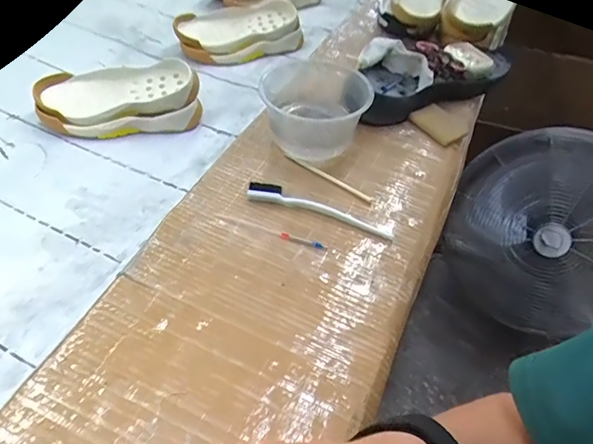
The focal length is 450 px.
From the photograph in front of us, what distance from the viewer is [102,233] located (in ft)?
1.689

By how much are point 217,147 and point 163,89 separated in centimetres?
11.7

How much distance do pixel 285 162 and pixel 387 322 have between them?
0.241 meters

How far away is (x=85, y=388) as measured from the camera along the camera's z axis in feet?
1.200

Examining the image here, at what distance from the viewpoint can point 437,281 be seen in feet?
4.119

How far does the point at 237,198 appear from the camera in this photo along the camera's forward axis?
1.680ft

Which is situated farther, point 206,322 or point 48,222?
point 48,222

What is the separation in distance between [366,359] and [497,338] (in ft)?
2.978

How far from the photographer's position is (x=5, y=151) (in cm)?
59.5

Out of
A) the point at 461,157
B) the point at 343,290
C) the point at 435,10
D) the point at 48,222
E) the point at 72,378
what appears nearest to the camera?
the point at 72,378

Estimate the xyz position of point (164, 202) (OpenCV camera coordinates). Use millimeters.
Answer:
(-161, -24, 551)

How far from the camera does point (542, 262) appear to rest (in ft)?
3.581

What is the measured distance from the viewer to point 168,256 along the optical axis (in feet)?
1.496

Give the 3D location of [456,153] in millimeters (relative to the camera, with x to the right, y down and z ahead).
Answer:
(220, -94, 619)

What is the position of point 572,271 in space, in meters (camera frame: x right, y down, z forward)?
(0.661, 0.118, 1.082)

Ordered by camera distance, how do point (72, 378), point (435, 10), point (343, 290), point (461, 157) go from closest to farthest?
point (72, 378) < point (343, 290) < point (461, 157) < point (435, 10)

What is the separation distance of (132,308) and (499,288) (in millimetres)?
1106

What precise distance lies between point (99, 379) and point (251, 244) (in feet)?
0.615

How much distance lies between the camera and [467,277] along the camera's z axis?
1268 millimetres

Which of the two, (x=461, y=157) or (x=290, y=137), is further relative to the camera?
(x=461, y=157)

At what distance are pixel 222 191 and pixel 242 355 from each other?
201mm

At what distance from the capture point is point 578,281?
1.105 m

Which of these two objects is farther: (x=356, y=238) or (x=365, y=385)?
(x=356, y=238)
